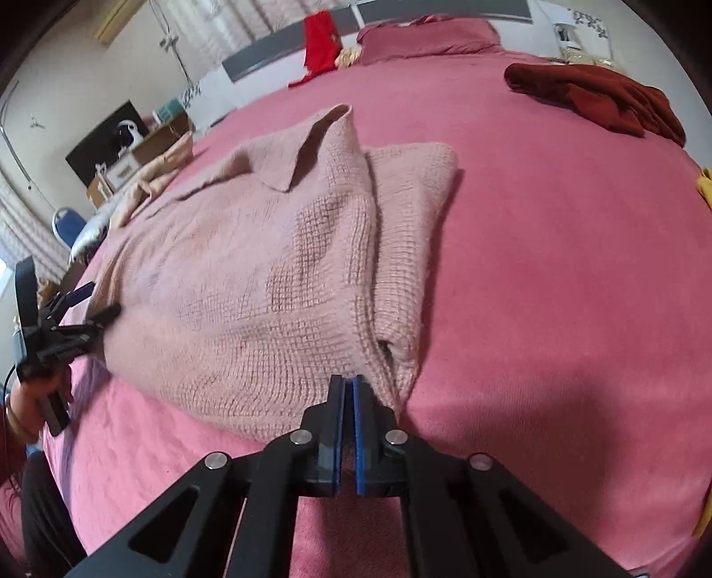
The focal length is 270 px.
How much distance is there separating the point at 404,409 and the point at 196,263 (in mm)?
169

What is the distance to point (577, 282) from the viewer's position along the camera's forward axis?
0.314ft

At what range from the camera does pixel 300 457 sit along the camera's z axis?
6.4cm

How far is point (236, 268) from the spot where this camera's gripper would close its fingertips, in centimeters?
9.4

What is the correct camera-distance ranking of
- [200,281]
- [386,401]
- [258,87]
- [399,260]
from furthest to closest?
1. [258,87]
2. [200,281]
3. [399,260]
4. [386,401]

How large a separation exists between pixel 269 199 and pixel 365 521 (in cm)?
20.1

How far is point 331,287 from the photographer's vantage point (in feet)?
0.38

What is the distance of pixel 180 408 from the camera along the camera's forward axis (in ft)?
0.41

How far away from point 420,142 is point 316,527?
0.28 meters

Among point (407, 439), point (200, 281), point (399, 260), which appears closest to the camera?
point (407, 439)

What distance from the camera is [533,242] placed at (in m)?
0.12

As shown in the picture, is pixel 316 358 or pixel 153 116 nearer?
pixel 316 358

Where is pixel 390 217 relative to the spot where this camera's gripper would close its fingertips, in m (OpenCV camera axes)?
(0.018, -0.083, 0.001)

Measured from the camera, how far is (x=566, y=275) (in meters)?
0.10

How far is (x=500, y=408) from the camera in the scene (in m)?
0.08

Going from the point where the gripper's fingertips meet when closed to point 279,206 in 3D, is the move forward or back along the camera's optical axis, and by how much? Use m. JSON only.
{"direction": "forward", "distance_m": 0.043}

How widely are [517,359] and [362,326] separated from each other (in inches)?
2.45

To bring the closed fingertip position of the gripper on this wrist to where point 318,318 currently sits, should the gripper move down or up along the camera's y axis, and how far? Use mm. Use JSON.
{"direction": "up", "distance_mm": 33}

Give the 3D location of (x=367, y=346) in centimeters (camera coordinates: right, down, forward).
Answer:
(0.6, 1.3, 10.1)

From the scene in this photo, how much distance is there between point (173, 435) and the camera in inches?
4.82

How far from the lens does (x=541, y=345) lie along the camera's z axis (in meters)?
0.09

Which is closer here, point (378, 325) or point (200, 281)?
point (378, 325)

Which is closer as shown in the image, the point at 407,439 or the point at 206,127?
the point at 407,439

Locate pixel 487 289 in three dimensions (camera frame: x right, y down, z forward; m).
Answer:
(0.061, -0.010, 0.112)

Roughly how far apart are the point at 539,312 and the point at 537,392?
0.04 meters

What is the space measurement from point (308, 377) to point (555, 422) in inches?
3.90

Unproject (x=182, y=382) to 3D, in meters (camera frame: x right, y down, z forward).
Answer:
(-0.093, 0.040, 0.129)
